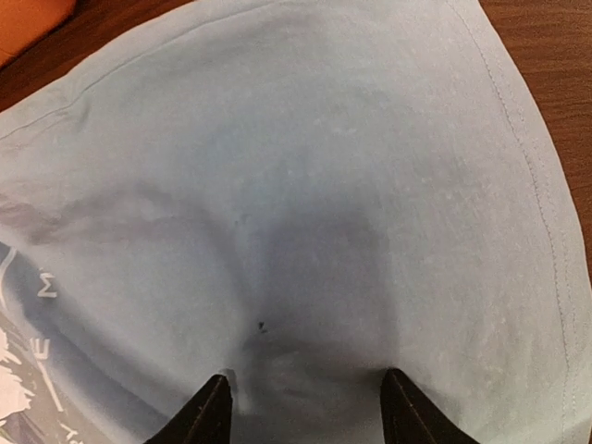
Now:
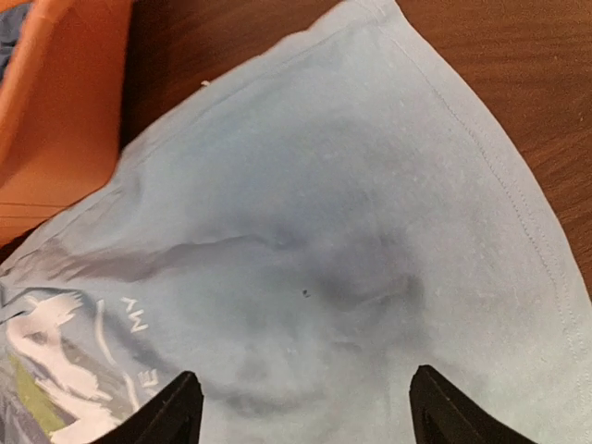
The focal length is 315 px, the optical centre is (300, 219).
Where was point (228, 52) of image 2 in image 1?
out of view
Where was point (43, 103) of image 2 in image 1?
out of view
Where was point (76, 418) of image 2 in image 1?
out of view
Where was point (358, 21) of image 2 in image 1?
out of view
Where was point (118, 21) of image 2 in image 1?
out of view
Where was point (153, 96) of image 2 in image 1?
out of view
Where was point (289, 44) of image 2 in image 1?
out of view
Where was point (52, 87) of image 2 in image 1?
out of view
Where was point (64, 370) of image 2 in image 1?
out of view
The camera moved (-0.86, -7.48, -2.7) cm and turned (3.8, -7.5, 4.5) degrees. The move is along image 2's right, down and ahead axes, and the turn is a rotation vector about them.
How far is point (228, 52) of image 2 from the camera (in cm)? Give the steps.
Match in image 1: out of view, so can't triangulate
Estimated depth ≈ 18.5 cm
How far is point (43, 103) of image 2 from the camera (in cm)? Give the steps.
Match in image 1: out of view, so can't triangulate
Estimated depth ≈ 11.0 cm
